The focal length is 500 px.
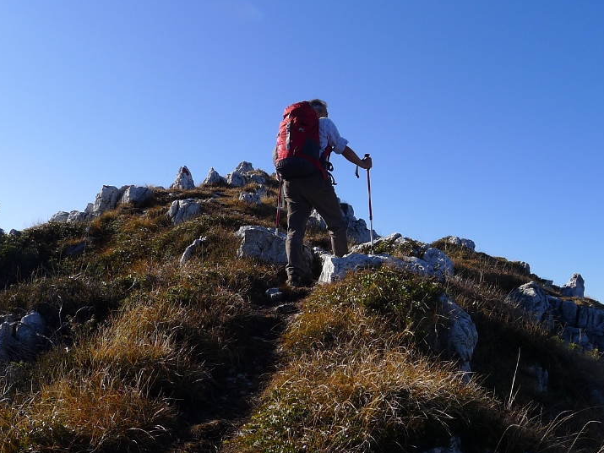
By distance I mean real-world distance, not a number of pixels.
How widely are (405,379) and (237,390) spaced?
275cm

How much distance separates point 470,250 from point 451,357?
1454 cm

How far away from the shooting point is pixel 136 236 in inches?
603

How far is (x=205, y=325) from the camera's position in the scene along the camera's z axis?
8.06 meters

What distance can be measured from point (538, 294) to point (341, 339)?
9.79 meters

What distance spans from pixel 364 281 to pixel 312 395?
360 centimetres

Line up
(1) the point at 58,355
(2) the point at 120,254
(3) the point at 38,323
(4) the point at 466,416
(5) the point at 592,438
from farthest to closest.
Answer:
(2) the point at 120,254, (3) the point at 38,323, (1) the point at 58,355, (5) the point at 592,438, (4) the point at 466,416

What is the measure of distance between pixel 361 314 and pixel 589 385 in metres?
4.12

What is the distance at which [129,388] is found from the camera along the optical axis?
6.03m

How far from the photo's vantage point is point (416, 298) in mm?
7856

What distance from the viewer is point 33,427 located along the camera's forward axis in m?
5.05

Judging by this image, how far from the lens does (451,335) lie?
7579 millimetres

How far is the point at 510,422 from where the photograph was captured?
5.19 metres

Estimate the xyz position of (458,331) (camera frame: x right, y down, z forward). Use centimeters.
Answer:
(244, 164, 760)

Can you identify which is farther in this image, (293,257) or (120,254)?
(120,254)

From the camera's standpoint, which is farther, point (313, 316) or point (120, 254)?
point (120, 254)

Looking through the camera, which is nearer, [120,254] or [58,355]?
[58,355]

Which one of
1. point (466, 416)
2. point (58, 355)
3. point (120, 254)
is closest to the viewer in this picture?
point (466, 416)

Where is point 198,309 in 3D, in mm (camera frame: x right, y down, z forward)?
(-1731, 1411, 8502)

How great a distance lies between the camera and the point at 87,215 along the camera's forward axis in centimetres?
2075

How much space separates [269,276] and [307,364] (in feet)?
16.0

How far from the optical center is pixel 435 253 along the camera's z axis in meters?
12.5

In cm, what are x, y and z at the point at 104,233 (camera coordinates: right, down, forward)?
(-650, 26, 1699)
